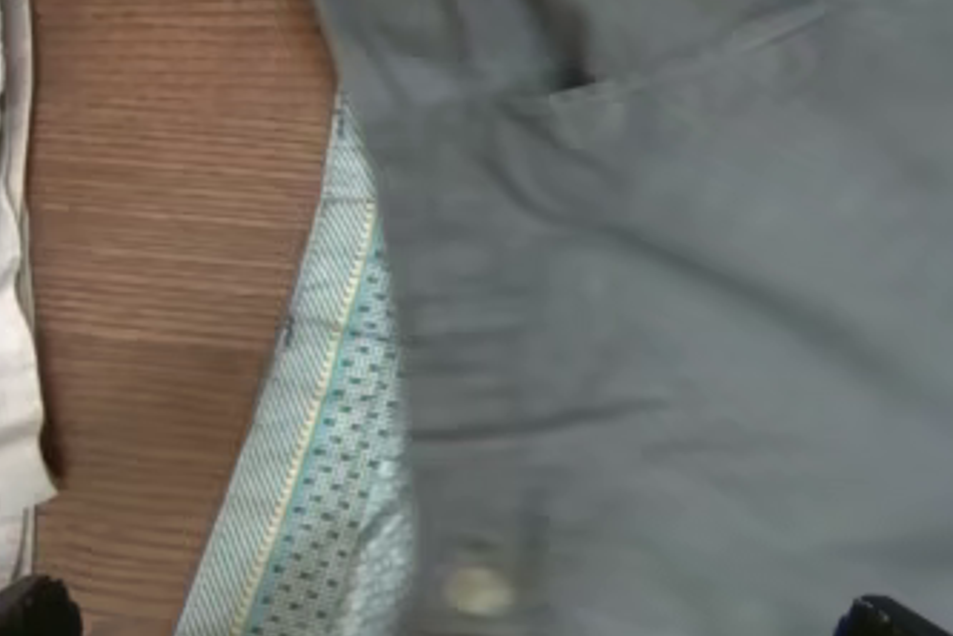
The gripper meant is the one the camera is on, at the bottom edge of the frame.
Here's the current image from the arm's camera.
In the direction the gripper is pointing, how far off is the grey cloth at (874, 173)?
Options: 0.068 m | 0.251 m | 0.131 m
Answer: 0.251 m
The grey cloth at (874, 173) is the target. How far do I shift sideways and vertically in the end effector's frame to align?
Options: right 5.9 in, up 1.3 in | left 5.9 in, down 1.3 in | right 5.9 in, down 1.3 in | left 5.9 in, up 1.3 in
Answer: right 5.9 in, down 1.3 in
